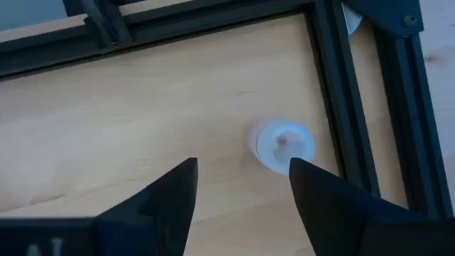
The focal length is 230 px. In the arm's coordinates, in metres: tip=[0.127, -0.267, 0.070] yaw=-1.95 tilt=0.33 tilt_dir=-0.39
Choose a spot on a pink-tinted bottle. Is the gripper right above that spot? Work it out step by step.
Pink-tinted bottle: pixel (282, 144)
Where the gripper would land: (238, 148)
Gap right in the image ≈ 0.023 m
Gap up in the image ≈ 0.009 m
Image right, in the arm's axes = (cos(yaw), sin(yaw)) = (cos(-1.95), sin(-1.95)) = (-0.370, -0.929)
Image up, in the arm's axes = (-sin(yaw), cos(yaw)) = (0.929, -0.370)
Move = gap right × image right + gap up × image up = 0.023 × (-0.370, -0.929) + 0.009 × (0.929, -0.370) = (0.000, -0.025) m
Target = tip + move = (0.127, -0.267) + (0.000, -0.025) = (0.127, -0.292) m
Length of the move = √(0.000² + (-0.025)²) = 0.025 m
Lined up (within 0.02 m)? 0.025 ≥ 0.02, so no
